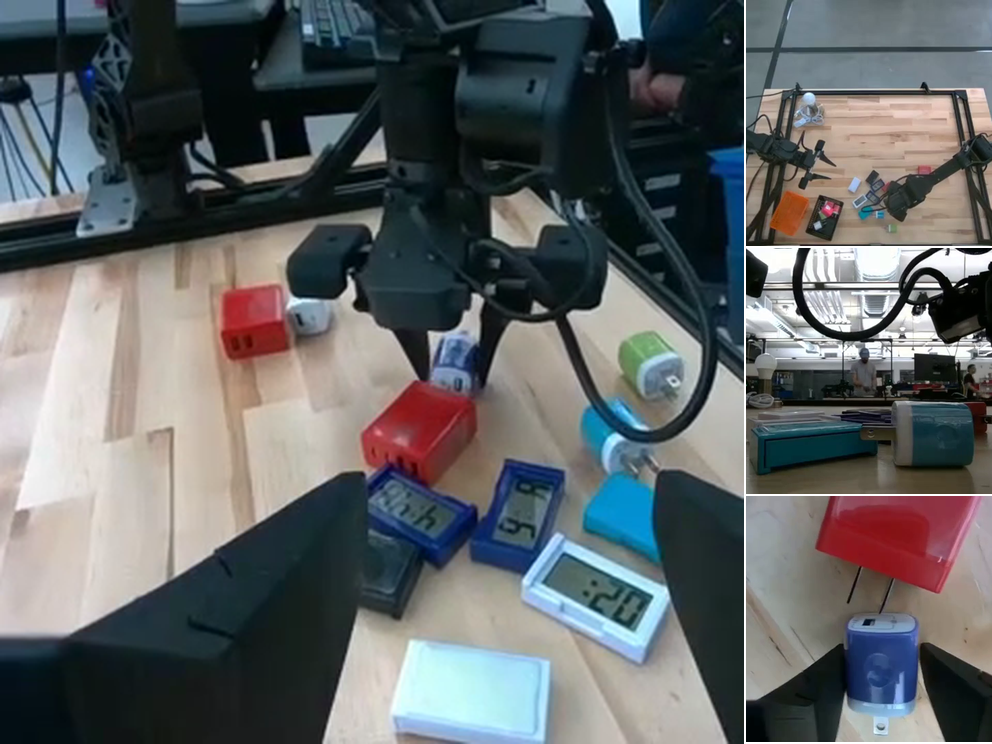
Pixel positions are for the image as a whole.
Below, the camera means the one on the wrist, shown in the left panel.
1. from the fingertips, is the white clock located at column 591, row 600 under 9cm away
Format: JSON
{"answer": false}
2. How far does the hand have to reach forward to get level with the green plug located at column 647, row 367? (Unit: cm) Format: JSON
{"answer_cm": 29.8}
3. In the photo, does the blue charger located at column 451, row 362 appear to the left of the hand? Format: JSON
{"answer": true}
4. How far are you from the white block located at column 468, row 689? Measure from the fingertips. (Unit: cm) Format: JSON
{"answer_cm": 19.5}
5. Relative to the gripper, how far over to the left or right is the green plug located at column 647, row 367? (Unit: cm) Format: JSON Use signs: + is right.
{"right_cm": 10.8}
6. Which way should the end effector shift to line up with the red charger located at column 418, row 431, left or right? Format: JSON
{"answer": "left"}
